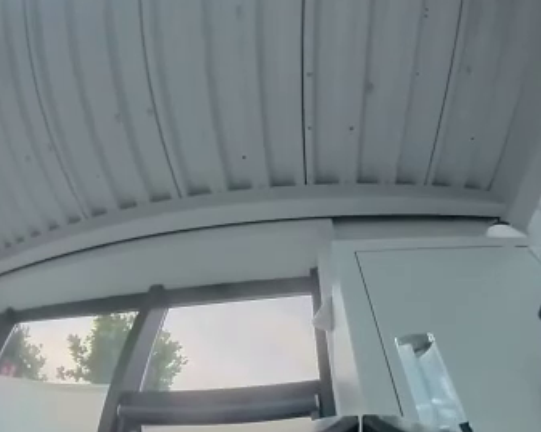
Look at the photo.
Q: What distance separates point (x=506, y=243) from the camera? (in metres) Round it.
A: approximately 0.28 metres
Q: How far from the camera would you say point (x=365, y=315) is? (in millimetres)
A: approximately 223 millimetres
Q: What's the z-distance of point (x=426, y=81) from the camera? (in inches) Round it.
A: approximately 42 inches
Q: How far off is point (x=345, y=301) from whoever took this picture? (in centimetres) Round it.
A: approximately 25 centimetres
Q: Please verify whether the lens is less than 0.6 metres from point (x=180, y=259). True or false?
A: false
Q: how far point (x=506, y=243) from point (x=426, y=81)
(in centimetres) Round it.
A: approximately 114 centimetres
